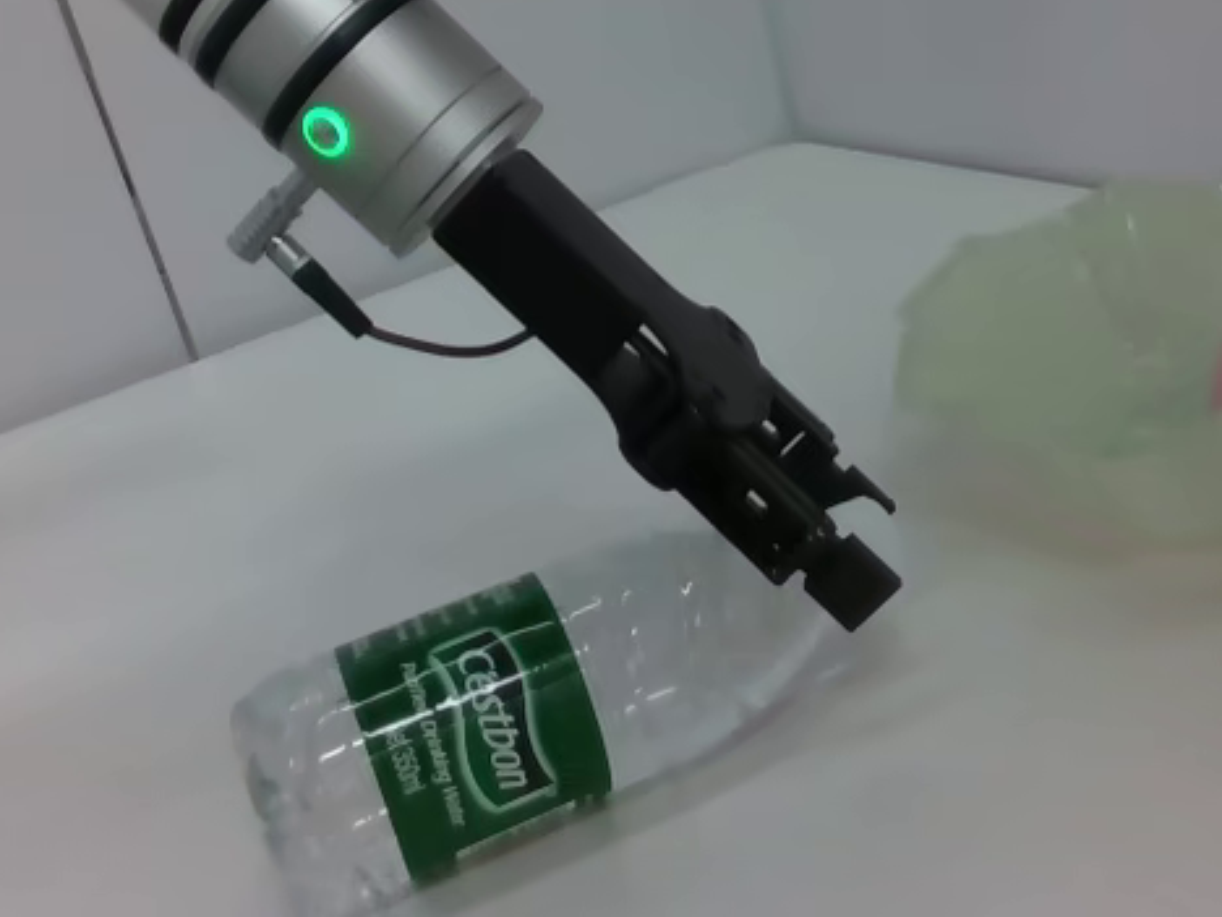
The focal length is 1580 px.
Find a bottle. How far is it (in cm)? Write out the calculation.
Location: (453, 732)
Opposite edges: (487, 592), (587, 804)
Size in the image = sqrt((587 - 487)**2 + (804 - 592)**2) = 234 px
True size ~ 5.8 cm
Depth = focal length * true size / size in the image = 1580 * 5.8 / 234 = 39.2 cm
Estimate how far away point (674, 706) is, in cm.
41.2
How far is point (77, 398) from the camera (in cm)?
87.9
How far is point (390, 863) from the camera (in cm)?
38.6
